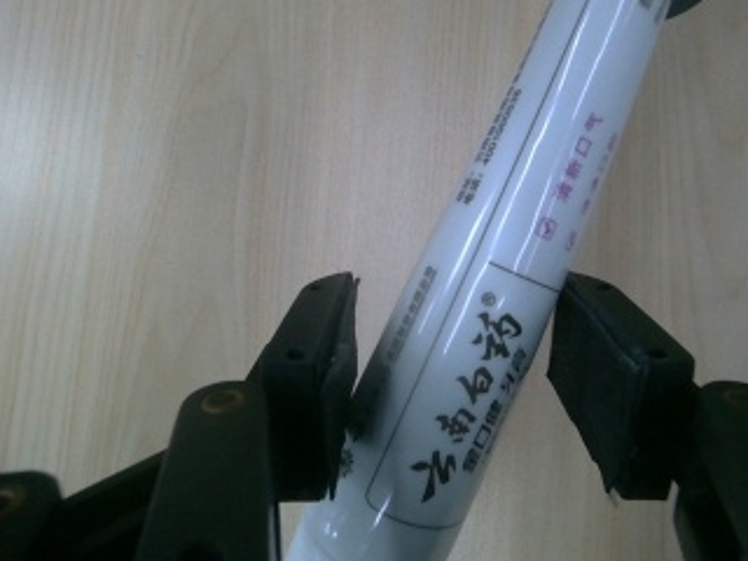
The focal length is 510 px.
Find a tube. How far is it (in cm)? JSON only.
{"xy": [449, 363], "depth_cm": 8.1}
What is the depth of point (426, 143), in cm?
17.1
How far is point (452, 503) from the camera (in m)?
0.082
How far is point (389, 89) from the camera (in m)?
0.175
